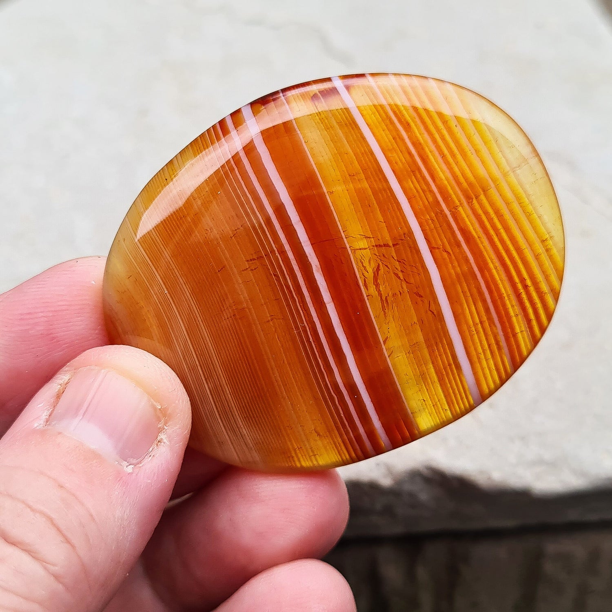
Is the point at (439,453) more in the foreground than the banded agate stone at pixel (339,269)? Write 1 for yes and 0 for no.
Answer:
0
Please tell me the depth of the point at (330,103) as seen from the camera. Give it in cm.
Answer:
12.3
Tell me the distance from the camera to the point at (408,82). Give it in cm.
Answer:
12.4
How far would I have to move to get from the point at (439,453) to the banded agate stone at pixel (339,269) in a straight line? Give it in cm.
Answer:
6.5
